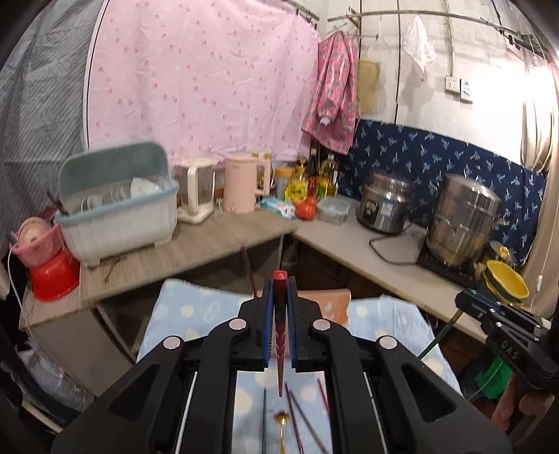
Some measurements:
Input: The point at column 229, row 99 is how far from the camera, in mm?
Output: Roughly 808 millimetres.
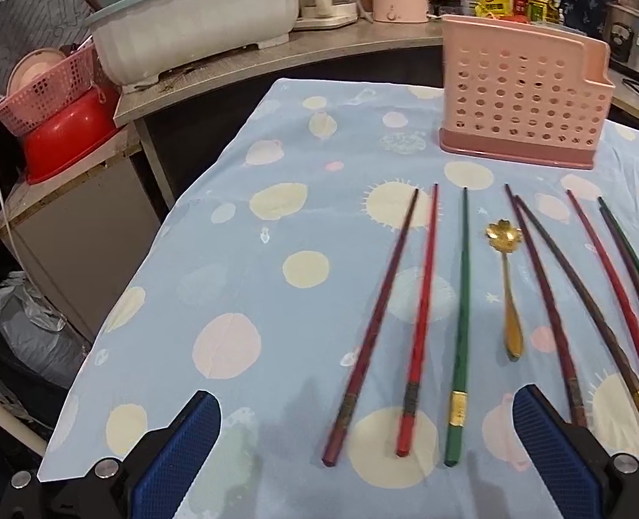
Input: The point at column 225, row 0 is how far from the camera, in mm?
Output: Roughly 493 millimetres.
